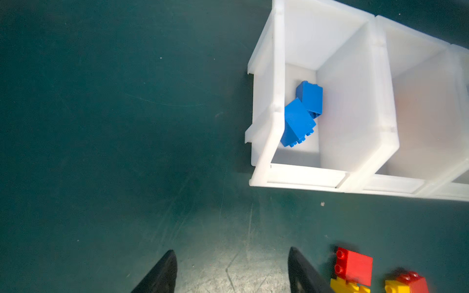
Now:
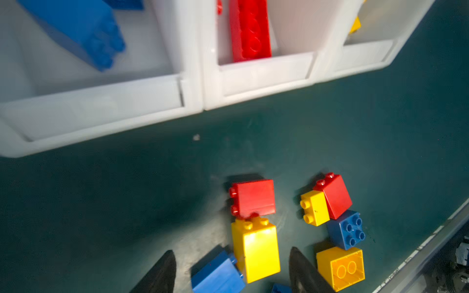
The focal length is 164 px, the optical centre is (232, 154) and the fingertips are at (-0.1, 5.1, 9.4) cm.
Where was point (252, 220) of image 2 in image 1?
[356, 284]
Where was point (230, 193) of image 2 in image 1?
[339, 254]
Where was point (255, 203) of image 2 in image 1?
[358, 271]
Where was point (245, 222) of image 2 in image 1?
[351, 283]
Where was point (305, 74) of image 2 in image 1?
[412, 191]
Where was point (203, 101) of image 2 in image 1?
[348, 188]
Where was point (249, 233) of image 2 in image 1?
out of view
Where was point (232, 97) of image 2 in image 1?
[367, 191]
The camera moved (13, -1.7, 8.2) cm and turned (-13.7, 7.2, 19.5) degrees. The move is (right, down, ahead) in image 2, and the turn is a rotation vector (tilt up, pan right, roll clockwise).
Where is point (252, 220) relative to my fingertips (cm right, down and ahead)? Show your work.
In image 1: (356, 284)
Lens distortion: small
With the camera's turn undone = (356, 284) rotated by (13.7, -7.2, -19.5) degrees = (338, 188)
Disparity in x = 338 - 252 = 86 px
Pixels from centre = 338 - 232 = 106 px
Depth = (focal length * move right - pixels from centre * move ahead) / disparity = (164 * 13 - 106 * 8.2) / 86 = (2132 - 869.2) / 86 = 1262.8 / 86 = 14.7 cm
Right of the camera ~ 1.8 cm
Down from the camera ~ 5.5 cm
Offset = (right, down, depth) - fingertips = (1.8, 5.5, 14.7) - (-0.1, 5.1, 9.4) = (1.9, 0.4, 5.3) cm
Between the fingers? no
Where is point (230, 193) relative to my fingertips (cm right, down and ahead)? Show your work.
In image 1: (339, 254)
Lens distortion: small
With the camera's turn undone = (339, 254) rotated by (13.7, -7.2, -19.5) degrees = (322, 171)
Disparity in x = 322 - 230 = 92 px
Pixels from centre = 322 - 232 = 90 px
Depth = (focal length * move right - pixels from centre * move ahead) / disparity = (164 * 13 - 90 * 8.2) / 92 = (2132 - 738) / 92 = 1394 / 92 = 15.2 cm
Right of the camera ~ -0.1 cm
Down from the camera ~ 3.3 cm
Offset = (right, down, depth) - fingertips = (-0.1, 3.3, 15.2) - (-0.1, 5.1, 9.4) = (0.0, -1.8, 5.8) cm
Between the fingers? no
